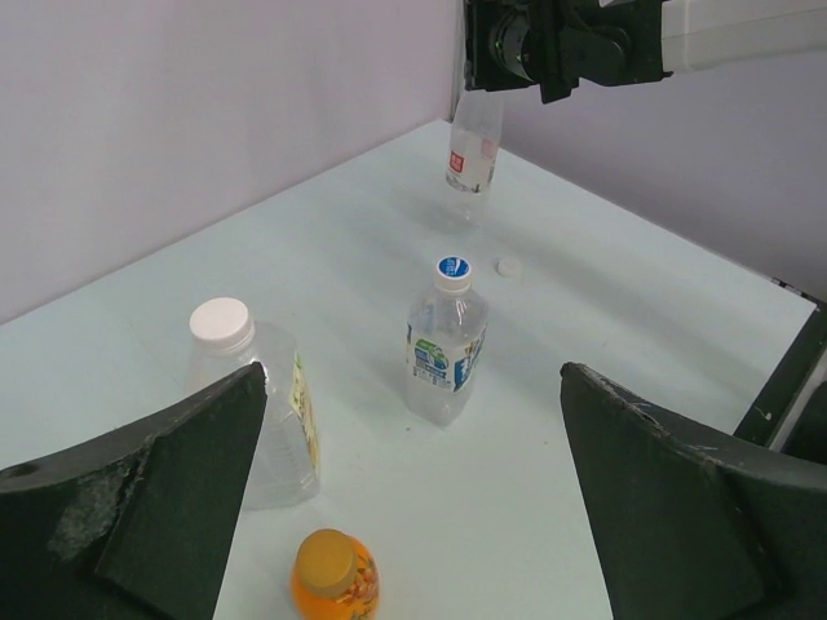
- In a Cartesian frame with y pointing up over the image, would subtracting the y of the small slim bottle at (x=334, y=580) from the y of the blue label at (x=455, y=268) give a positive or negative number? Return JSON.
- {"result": "positive"}
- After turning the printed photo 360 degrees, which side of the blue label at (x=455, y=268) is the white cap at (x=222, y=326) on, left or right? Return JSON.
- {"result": "left"}
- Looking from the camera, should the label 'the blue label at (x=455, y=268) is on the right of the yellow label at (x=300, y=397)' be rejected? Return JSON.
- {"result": "no"}
